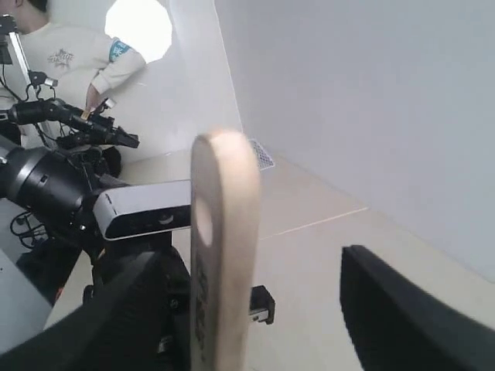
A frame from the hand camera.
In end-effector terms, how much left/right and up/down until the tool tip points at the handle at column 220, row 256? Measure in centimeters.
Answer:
left: 0.8 cm, then up: 2.6 cm
